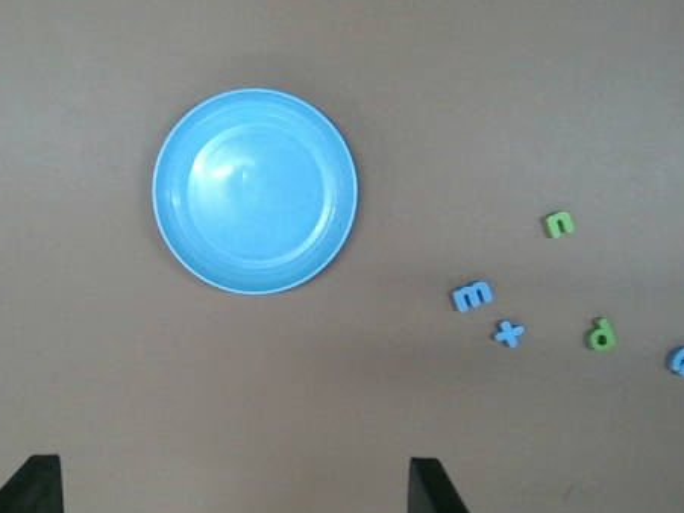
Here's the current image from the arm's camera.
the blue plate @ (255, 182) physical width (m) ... 0.20
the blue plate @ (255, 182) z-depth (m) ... 0.59
